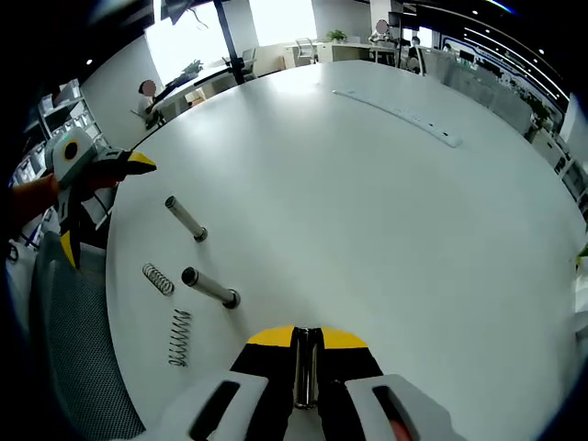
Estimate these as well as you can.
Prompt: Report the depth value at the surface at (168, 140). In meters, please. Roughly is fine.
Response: Roughly 0.38 meters

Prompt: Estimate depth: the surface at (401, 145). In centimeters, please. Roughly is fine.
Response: Roughly 23 centimeters

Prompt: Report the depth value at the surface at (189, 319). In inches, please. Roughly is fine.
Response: Roughly 6 inches

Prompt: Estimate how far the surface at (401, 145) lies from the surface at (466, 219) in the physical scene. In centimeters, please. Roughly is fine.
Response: Roughly 14 centimeters

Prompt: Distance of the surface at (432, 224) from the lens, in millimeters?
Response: Roughly 162 millimeters

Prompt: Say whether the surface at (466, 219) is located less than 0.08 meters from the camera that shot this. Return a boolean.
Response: False

